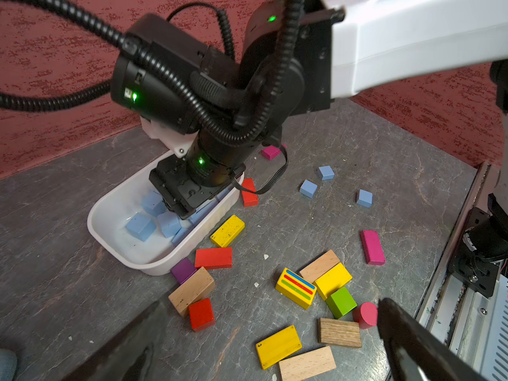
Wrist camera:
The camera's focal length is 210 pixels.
Work out how long the wooden block located at (338, 332) is. (in inches) Number only. 2.4
How wide is the red block located at (201, 310), so I know how far to open the claw (inches)? Number only. 1.2
Distance, the wooden block located at (338, 332) to the red block located at (201, 310) (inches)? Number only. 7.8
The wooden block located at (338, 332) — depth (inches)? Number only. 12.2
Depth estimate for the red block located at (201, 310), please. (in inches) Number only. 11.8
